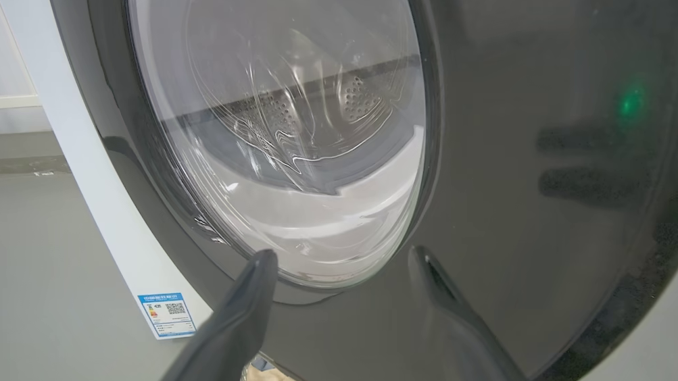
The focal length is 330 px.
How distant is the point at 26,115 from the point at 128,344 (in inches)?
44.29

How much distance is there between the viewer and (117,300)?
669 mm

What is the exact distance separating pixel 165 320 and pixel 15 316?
0.353m

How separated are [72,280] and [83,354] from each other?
0.709 feet

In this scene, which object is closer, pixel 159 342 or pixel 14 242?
pixel 159 342

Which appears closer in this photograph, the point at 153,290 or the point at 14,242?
the point at 153,290

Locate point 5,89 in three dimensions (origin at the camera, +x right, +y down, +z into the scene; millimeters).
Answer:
(-1069, -326, 1069)

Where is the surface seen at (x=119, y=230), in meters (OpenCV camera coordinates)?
(-0.288, 0.053, 0.446)

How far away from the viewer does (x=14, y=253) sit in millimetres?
791

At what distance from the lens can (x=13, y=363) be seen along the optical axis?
552 mm

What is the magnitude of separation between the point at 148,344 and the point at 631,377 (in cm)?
82.6

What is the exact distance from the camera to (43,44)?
0.326m

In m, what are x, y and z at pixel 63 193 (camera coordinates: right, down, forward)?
(-0.837, 0.009, 1.025)

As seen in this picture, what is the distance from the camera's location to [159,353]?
570 millimetres

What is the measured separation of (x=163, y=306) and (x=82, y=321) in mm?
237

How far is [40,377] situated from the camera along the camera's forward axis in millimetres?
533

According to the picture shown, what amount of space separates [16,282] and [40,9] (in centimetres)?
68.6

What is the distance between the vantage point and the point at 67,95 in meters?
0.357

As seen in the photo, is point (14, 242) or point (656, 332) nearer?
point (656, 332)

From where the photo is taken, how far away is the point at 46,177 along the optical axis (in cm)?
111.5

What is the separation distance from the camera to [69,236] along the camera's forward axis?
84.6 cm
